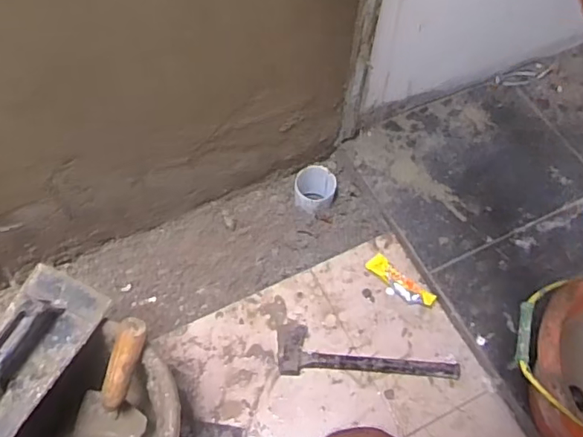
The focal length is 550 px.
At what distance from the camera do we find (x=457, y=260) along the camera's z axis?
920 millimetres

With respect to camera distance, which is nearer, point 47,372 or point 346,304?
point 47,372

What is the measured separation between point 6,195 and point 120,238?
0.248 metres

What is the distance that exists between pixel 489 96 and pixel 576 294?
528 mm

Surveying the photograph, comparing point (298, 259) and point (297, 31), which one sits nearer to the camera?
point (297, 31)

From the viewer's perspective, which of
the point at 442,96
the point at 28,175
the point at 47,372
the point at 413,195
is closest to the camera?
the point at 47,372

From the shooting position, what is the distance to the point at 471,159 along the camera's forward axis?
1.025m

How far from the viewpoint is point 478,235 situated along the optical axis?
3.097 ft

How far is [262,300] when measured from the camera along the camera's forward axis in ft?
2.941

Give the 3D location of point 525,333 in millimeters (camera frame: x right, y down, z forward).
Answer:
(285, 140, 673)

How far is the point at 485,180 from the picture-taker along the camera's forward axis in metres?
1.002

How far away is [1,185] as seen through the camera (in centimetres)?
74.0

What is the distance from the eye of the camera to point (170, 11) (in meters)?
0.640

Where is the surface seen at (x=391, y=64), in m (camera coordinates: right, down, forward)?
(0.167, -0.258, 0.924)

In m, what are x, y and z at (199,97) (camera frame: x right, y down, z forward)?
(-0.129, -0.170, 0.775)

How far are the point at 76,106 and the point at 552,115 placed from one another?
87.7 centimetres

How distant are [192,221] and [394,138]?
1.330 feet

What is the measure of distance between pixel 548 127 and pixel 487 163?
16.3cm

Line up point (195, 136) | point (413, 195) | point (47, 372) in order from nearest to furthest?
point (47, 372) → point (195, 136) → point (413, 195)

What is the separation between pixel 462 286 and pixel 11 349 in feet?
2.168

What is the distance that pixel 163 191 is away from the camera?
91.1 centimetres

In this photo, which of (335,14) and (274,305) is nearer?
(335,14)

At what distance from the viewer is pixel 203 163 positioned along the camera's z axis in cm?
91.4
